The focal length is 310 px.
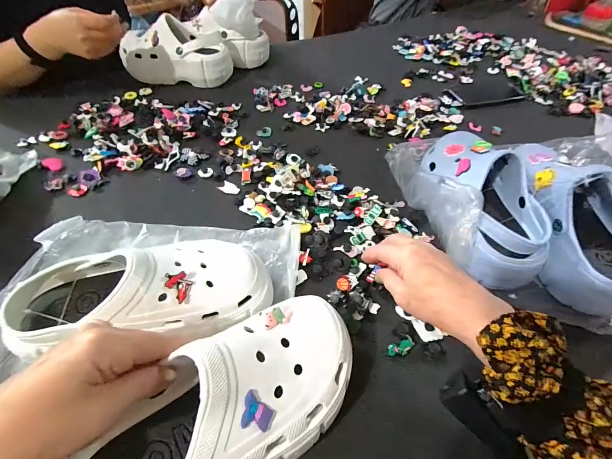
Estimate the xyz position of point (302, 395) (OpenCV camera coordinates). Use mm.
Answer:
(-3, 134, 248)

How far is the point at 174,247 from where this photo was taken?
32.6cm

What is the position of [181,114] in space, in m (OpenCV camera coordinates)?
(-0.247, -0.228, 0.600)

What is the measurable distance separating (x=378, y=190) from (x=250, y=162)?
0.22 metres

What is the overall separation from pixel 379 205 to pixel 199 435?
1.137 ft

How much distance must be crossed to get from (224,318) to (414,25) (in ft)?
4.36

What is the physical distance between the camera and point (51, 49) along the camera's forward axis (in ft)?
1.83

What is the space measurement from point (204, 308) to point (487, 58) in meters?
0.97

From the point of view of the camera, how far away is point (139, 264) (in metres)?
0.27

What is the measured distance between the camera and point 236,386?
0.734ft

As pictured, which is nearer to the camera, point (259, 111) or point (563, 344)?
point (563, 344)

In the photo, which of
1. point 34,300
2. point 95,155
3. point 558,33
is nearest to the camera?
point 34,300

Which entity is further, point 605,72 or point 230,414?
point 605,72

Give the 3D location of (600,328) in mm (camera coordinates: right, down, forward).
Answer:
(352, 118, 367)

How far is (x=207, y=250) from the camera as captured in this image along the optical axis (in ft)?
1.09

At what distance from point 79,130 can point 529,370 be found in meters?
0.74

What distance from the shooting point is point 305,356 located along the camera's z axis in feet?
0.85

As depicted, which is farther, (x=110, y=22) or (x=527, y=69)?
(x=527, y=69)

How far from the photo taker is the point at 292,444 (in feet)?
0.79

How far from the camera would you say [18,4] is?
2.203 feet

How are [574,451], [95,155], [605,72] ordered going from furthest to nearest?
[605,72]
[95,155]
[574,451]

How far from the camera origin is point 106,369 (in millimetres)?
189

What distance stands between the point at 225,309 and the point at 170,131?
1.329 feet
